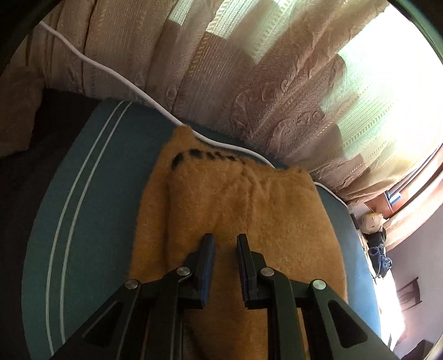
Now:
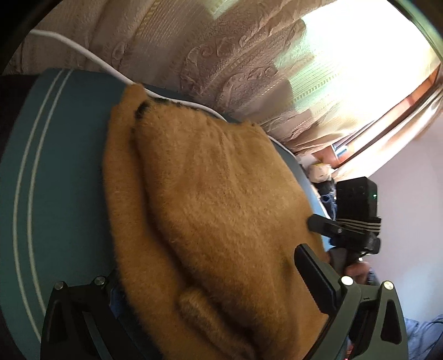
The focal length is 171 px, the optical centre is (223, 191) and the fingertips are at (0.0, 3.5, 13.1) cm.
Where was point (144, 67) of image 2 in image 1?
[197, 109]
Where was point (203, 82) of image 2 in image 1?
[253, 127]
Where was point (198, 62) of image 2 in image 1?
[246, 106]
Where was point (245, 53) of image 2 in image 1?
[290, 97]
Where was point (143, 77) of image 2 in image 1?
[197, 119]
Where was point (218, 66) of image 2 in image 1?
[264, 112]
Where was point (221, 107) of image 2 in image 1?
[272, 152]
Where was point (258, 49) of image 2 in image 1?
[303, 92]
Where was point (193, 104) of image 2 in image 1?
[242, 150]
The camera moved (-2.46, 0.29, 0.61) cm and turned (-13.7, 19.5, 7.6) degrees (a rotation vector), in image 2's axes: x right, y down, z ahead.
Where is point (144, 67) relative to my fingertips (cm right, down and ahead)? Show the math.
In image 1: (197, 109)
Lens distortion: too large to triangulate
Estimated depth ≈ 16.6 cm
Right of the camera ≈ -10.5 cm
Down from the camera ≈ -16.5 cm
From the fingertips = (right, down, depth) − fingertips = (-10.5, -16.5, 16.6) − (0.0, 3.5, 13.1) = (-10.5, -20.0, 3.5) cm
Is that point where the fingertips would close? no
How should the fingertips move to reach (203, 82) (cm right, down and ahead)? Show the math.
In image 1: (253, 127)
Lens distortion: too large to triangulate
Estimated depth ≈ 22.7 cm
Right of the camera ≈ -3.0 cm
Down from the camera ≈ -17.0 cm
From the fingertips = (right, down, depth) − fingertips = (-3.0, -17.0, 22.7) − (0.0, 3.5, 13.1) = (-3.0, -20.5, 9.6) cm
Is that point where the fingertips would close? no
